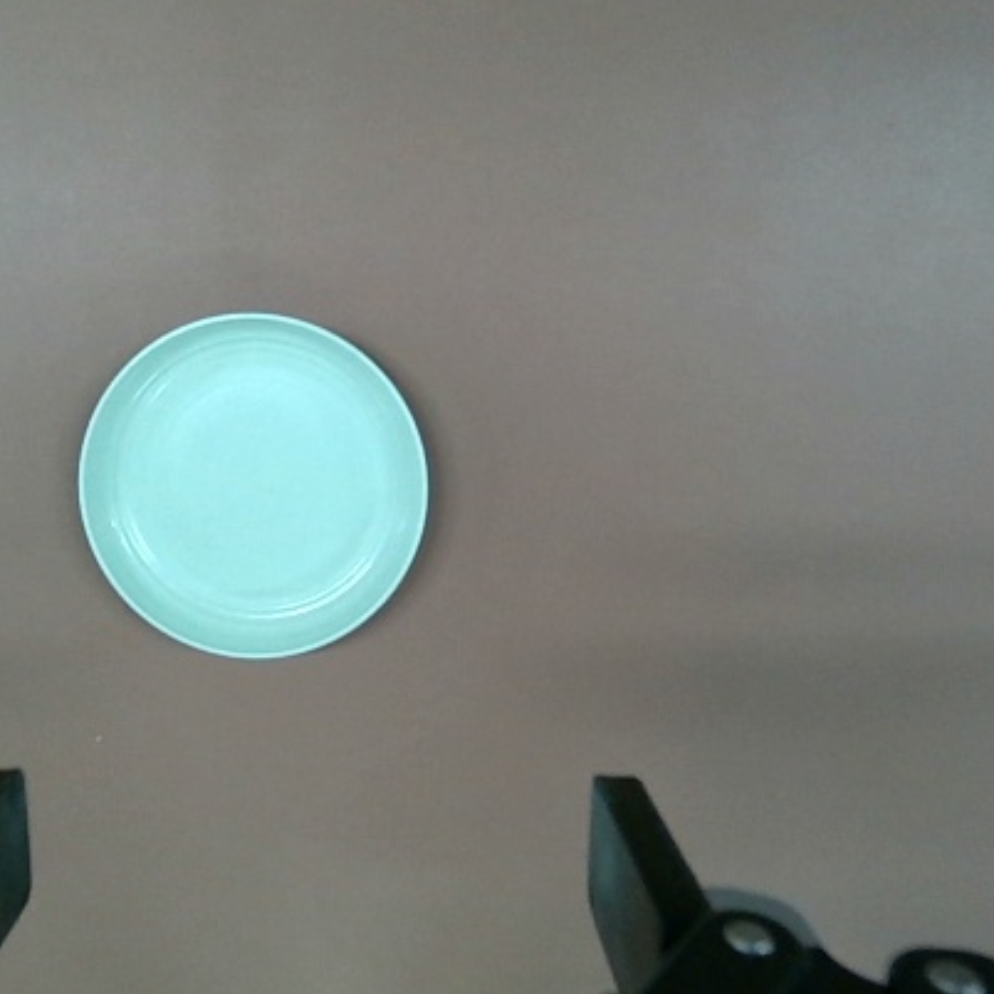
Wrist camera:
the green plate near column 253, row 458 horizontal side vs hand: left
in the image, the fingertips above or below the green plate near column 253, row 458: below
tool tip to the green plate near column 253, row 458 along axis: 40.4 cm
